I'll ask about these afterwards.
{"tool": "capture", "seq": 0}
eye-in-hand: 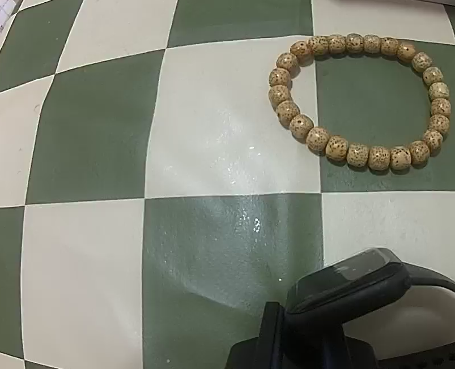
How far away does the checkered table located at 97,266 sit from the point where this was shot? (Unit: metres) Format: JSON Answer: {"estimate_m": 0.148}
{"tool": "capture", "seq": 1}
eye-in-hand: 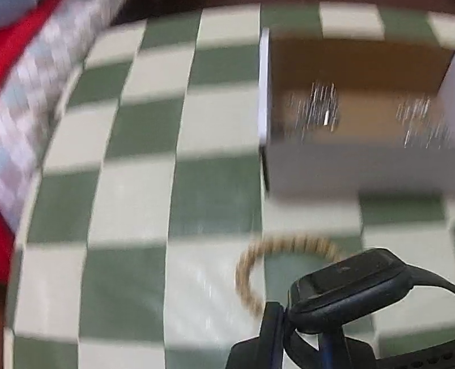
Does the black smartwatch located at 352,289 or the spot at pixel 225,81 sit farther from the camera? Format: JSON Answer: {"estimate": "spot at pixel 225,81"}
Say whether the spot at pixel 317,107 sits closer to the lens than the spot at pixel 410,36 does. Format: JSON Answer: {"estimate": true}
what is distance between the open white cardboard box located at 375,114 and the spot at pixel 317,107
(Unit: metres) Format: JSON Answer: {"estimate_m": 0.056}
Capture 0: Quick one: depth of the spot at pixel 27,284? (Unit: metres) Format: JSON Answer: {"estimate_m": 0.155}
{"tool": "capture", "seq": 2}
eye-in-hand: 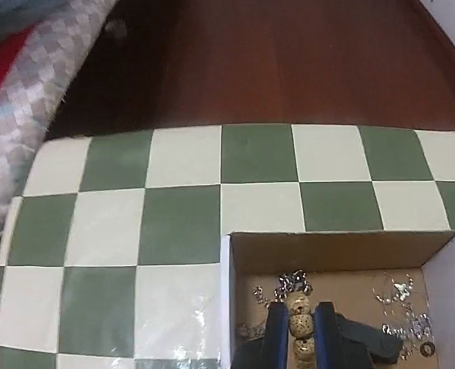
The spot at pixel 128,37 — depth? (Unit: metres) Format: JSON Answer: {"estimate_m": 1.296}
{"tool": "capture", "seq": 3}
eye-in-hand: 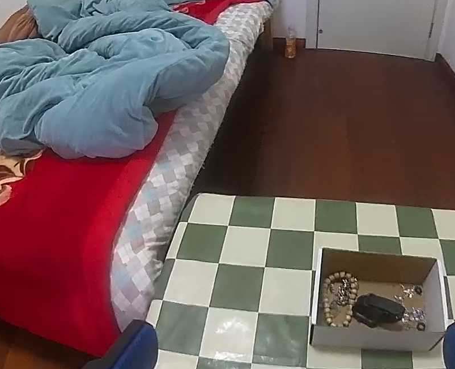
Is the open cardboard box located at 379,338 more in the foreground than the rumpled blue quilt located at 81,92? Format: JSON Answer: {"estimate": true}
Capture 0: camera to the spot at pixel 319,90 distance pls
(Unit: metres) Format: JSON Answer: {"estimate_m": 0.149}
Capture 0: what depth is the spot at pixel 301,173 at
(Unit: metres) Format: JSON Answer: {"estimate_m": 0.140}
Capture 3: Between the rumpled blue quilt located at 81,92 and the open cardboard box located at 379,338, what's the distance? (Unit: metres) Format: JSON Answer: {"estimate_m": 0.724}
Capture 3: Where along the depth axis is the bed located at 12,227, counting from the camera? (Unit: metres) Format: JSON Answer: {"estimate_m": 0.618}
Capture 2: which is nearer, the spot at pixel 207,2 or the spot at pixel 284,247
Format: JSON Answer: {"estimate": "spot at pixel 284,247"}
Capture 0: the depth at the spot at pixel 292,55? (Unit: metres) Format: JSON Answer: {"estimate_m": 0.154}
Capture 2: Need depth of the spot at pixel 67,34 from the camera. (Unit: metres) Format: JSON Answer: {"estimate_m": 0.548}
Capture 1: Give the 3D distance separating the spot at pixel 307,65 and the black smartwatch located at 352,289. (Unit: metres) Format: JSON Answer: {"estimate_m": 0.249}
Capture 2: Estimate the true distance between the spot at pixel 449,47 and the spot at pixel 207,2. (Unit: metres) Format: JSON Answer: {"estimate_m": 1.072}
